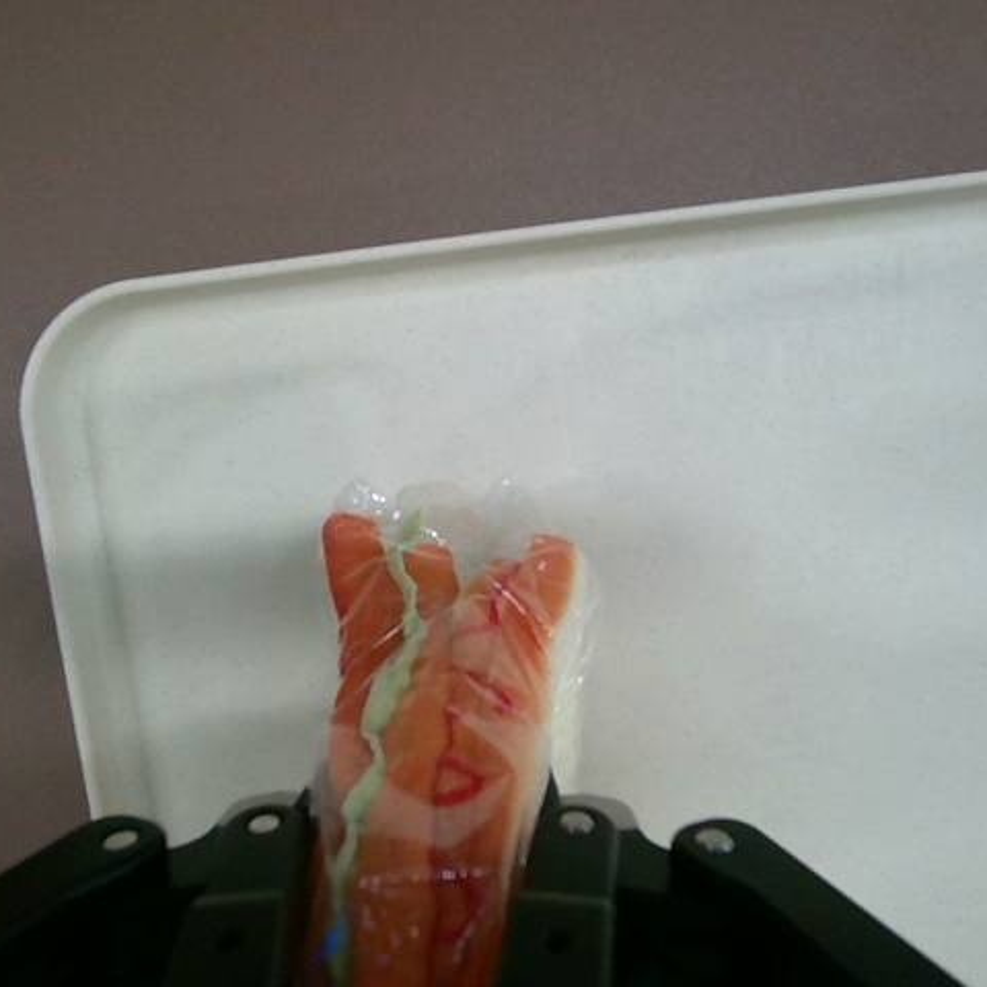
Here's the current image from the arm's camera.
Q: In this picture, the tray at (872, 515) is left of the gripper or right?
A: right
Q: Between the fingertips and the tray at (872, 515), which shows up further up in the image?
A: the tray at (872, 515)
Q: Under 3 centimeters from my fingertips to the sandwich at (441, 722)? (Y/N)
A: N
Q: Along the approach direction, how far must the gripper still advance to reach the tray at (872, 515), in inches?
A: 2.4 inches
